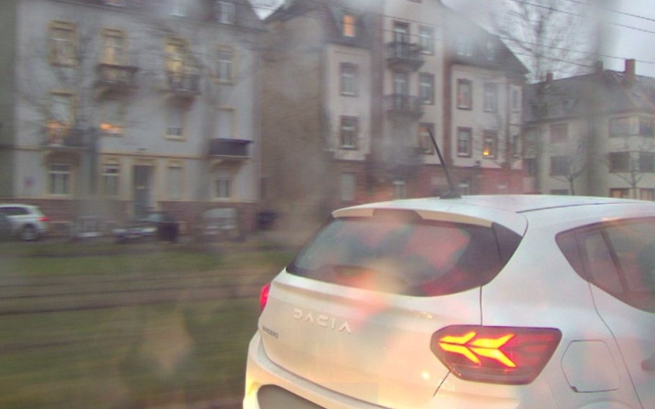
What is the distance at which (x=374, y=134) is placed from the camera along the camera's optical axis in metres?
48.6

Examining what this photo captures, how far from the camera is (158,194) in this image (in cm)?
3940

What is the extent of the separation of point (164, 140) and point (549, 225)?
3833 cm

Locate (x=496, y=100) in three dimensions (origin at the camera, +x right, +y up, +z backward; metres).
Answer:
(12.86, 7.76, -56.60)

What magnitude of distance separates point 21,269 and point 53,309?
5709 millimetres

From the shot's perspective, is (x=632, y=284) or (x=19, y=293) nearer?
(x=632, y=284)

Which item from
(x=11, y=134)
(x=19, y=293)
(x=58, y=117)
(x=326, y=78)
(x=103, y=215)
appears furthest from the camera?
(x=326, y=78)

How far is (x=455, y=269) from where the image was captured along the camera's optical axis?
2.44 meters

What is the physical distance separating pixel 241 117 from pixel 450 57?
61.0 feet

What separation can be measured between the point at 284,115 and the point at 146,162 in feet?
42.8

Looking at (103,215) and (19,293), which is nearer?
(19,293)

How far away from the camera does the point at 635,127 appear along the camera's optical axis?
222 ft

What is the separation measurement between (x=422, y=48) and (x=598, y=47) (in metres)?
43.5

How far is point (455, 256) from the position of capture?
246cm

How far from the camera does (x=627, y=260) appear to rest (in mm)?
3099

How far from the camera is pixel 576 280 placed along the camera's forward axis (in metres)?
2.97

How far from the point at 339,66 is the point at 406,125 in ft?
21.5

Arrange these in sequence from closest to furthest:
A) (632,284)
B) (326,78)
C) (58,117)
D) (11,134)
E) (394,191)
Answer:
(632,284) < (58,117) < (11,134) < (326,78) < (394,191)

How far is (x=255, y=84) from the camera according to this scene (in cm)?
4321

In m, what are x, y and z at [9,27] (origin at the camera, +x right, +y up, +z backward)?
(-16.22, 8.71, -34.41)

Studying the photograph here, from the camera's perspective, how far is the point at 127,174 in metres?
38.3

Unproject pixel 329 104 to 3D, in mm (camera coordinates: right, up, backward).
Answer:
(54, 6284, -46842)
